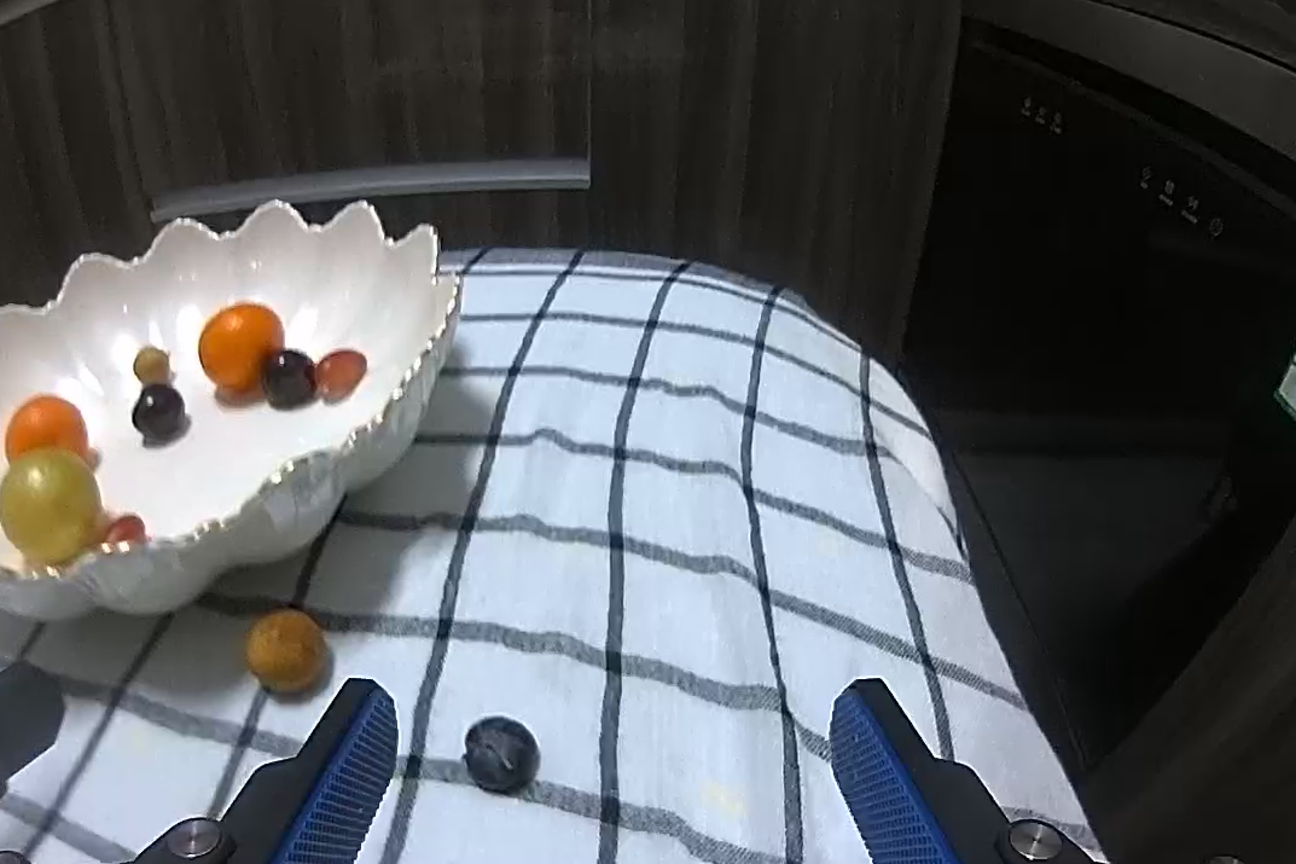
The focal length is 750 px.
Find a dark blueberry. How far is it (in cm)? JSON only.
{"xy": [498, 751], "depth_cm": 19.8}
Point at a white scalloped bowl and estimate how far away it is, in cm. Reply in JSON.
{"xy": [243, 467], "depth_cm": 30.2}
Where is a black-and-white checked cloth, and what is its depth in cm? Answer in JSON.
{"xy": [666, 510], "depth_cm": 28.8}
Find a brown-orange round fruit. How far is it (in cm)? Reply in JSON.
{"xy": [243, 330], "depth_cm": 32.0}
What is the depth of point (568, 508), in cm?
29.2
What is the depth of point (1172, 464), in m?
0.398
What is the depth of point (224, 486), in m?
0.294
